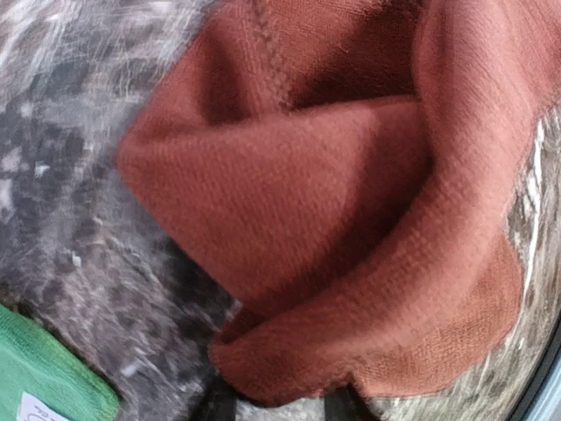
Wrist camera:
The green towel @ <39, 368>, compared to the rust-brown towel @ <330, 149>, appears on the left side in the image.
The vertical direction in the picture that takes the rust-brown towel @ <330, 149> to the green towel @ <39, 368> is down.
